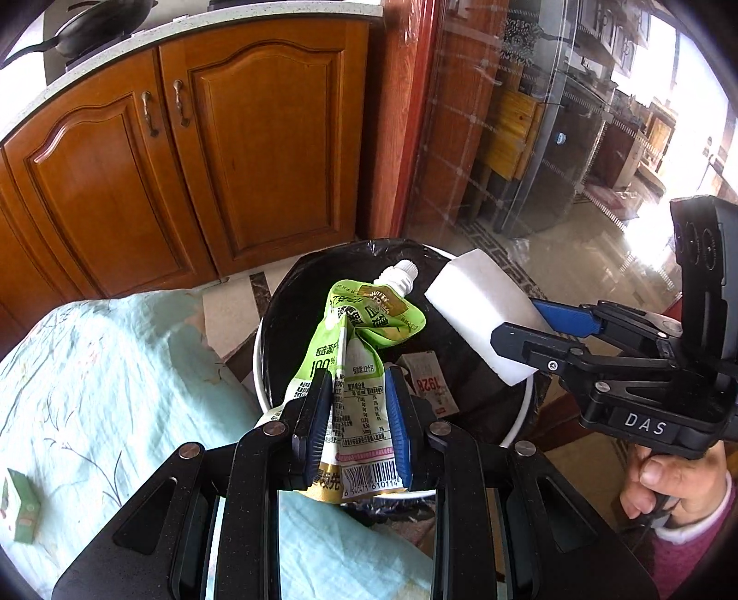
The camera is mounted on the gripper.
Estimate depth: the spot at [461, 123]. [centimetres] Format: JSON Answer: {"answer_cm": 41.2}
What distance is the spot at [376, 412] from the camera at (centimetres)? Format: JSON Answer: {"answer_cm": 11.2}
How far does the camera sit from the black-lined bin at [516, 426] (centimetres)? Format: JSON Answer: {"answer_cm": 14.9}
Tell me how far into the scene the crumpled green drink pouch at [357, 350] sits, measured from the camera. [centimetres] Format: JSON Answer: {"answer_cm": 12.2}
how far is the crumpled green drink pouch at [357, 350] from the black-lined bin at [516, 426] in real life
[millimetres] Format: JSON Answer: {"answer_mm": 121}
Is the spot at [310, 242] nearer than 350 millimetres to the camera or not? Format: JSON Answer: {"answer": false}
